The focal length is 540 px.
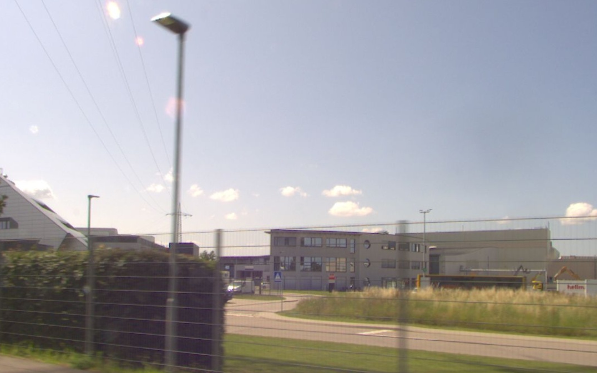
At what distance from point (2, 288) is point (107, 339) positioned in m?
2.52

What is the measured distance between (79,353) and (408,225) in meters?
5.34

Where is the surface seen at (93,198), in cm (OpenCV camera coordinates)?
(-973, 52, 2523)

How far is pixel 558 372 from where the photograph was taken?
13389mm

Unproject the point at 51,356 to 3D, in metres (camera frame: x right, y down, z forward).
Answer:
(-4.15, 2.72, 8.60)

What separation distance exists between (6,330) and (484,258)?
369 inches

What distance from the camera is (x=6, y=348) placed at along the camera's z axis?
922 centimetres

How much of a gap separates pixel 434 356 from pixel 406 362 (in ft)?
7.66

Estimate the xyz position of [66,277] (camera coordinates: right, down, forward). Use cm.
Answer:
(-412, 154, 926)

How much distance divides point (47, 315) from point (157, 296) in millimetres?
2279

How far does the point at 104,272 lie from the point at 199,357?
2576 millimetres

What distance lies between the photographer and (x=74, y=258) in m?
9.37

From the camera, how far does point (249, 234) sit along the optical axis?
701 cm

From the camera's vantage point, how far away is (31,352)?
8.70m

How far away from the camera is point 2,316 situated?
9699 millimetres

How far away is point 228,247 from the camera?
7.12 metres

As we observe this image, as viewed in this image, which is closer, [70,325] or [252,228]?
[252,228]

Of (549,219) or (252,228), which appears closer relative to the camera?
(549,219)

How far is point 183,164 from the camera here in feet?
26.4

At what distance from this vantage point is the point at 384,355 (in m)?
15.6

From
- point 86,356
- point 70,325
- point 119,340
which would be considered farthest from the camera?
point 70,325

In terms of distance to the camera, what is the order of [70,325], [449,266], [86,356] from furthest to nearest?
[70,325] > [86,356] > [449,266]
